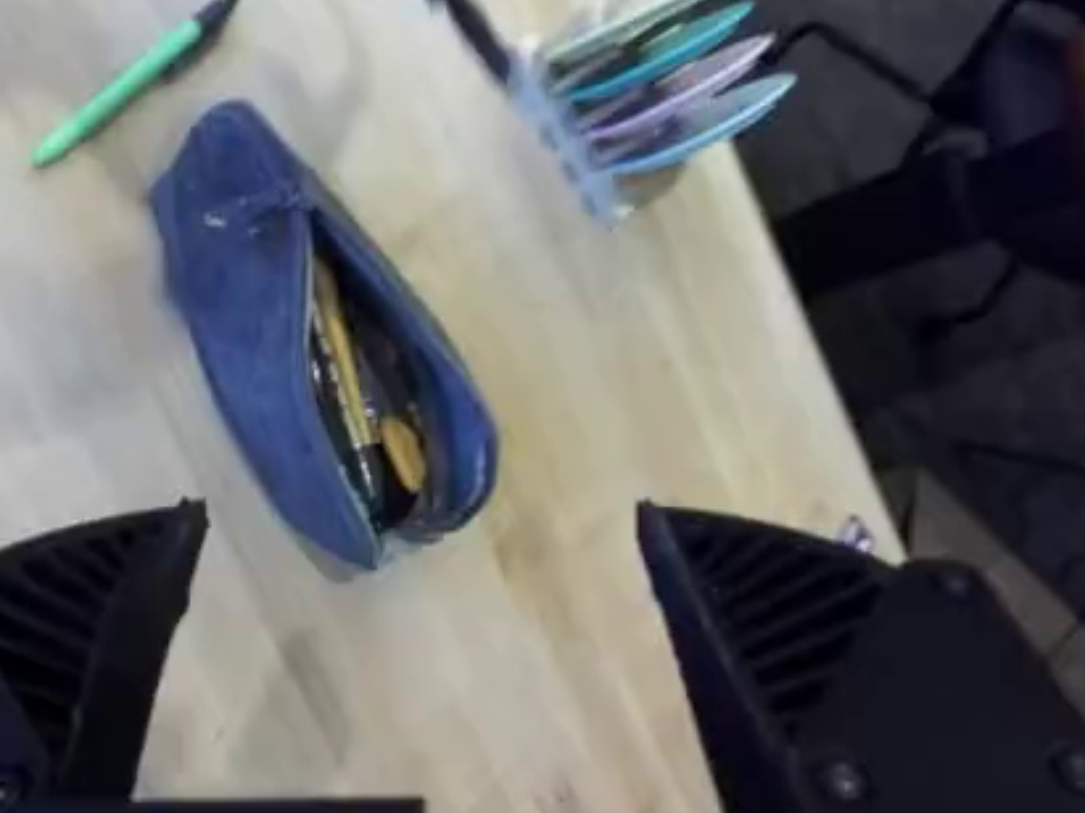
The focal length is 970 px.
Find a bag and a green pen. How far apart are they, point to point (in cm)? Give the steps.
Bag: at (344, 391), depth ≈ 48.7 cm
Green pen: at (194, 35), depth ≈ 49.8 cm
Gap across the image ≈ 20.1 cm
Depth gap = 49.8 - 48.7 = 1.1 cm
Straight-line distance = √(gap across the image² + depth gap²) = √(20.1² + 1.1²) = 20.1 cm
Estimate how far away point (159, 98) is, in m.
0.496
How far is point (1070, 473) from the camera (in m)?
2.315
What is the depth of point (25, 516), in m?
0.444
